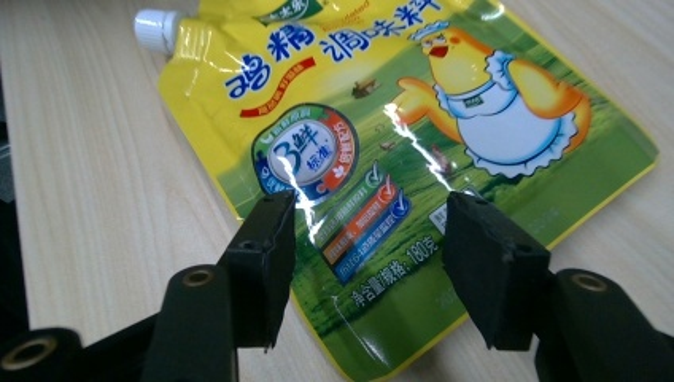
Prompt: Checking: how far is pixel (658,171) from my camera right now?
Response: 13.2cm.

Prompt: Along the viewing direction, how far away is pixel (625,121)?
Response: 12.0cm.

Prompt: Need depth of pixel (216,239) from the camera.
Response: 14.4cm.

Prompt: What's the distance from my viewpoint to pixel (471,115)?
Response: 12.6cm.

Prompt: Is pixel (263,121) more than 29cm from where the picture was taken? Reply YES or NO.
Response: NO.

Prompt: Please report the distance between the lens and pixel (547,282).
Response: 6.6cm.

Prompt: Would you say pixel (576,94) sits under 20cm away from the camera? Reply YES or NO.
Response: YES.

